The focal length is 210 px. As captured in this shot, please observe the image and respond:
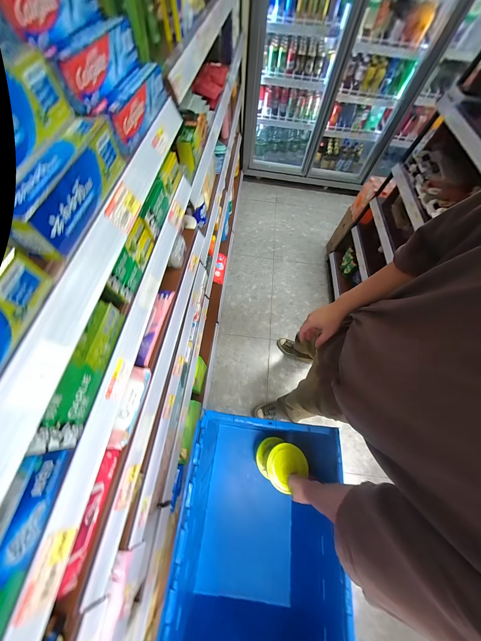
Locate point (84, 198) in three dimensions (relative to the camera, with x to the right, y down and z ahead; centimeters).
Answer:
(-18.8, -14.7, 25.0)

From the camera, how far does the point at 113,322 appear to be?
34.1cm

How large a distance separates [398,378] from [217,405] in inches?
50.22

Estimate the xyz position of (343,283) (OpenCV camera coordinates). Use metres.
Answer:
(0.913, -0.329, 1.824)

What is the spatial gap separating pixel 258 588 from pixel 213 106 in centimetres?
184.2

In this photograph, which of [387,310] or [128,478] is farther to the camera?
[128,478]

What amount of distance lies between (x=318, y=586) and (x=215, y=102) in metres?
1.70

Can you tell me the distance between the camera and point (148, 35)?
38.0 cm

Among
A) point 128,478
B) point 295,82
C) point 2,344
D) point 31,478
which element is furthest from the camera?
point 295,82

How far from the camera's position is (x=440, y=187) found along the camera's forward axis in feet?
3.47

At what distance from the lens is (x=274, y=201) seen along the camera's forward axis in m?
2.46

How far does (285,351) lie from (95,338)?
1.42 metres

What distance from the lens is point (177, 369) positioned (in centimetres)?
71.0

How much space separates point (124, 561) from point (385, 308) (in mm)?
838

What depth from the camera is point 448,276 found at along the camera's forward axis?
0.930ft

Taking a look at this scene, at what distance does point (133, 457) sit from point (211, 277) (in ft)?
3.22

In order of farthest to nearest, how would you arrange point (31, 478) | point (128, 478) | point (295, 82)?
point (295, 82)
point (128, 478)
point (31, 478)

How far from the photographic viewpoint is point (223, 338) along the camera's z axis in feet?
5.37

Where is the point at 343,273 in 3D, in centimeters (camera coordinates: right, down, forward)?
(88.0, -39.9, 176.8)

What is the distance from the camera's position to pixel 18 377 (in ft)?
0.61

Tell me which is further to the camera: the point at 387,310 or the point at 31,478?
the point at 387,310

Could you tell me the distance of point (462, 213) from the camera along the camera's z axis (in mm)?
309
